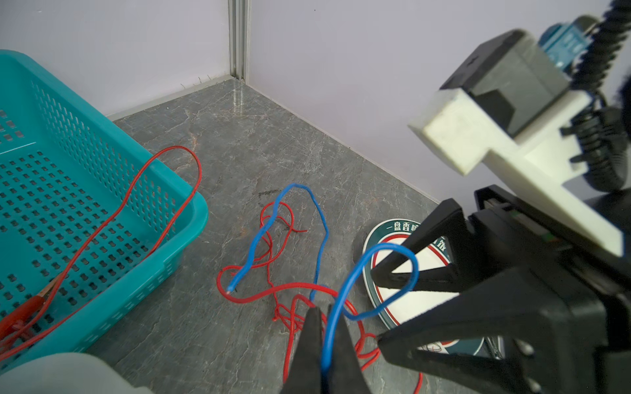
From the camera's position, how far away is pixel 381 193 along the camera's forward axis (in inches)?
18.05

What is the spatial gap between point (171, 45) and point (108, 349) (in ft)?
1.620

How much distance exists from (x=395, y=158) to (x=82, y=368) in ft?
1.800

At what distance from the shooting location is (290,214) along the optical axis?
1.199ft

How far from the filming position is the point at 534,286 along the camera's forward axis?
0.286 feet

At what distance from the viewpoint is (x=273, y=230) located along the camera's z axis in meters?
0.339

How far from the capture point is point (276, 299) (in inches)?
10.85

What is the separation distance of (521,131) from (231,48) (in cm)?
66.3

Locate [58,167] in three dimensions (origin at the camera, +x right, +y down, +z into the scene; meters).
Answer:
(-0.358, -0.033, 0.302)

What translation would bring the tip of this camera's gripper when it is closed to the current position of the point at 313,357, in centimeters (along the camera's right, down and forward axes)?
(-0.1, -0.5, -2.8)

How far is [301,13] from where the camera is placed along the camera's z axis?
0.474 m

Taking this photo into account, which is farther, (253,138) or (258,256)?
(253,138)

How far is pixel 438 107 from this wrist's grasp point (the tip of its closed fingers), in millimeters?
99

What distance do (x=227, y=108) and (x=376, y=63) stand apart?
32.9cm

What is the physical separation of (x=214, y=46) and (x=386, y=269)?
2.019ft

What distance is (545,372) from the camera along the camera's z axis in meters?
0.089

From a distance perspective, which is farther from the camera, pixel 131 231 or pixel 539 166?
pixel 131 231

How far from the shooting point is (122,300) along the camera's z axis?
0.156 meters

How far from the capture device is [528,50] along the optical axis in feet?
0.256

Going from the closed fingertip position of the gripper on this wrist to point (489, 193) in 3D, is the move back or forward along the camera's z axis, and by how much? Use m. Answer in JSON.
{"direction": "forward", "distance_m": 0.056}

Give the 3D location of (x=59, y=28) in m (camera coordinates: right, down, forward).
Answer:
(-0.366, -0.218, 0.311)

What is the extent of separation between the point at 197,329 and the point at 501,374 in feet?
0.873

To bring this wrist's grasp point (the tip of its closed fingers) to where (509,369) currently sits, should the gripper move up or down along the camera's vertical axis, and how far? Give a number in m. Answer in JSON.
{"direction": "down", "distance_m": 0.030}

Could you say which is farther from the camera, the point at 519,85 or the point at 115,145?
the point at 115,145

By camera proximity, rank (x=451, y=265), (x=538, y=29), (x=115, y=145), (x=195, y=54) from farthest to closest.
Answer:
(x=195, y=54) → (x=538, y=29) → (x=115, y=145) → (x=451, y=265)

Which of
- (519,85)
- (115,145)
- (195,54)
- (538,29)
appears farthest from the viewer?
(195,54)

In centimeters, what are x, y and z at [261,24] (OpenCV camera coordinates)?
(-13.8, -37.6, 52.6)
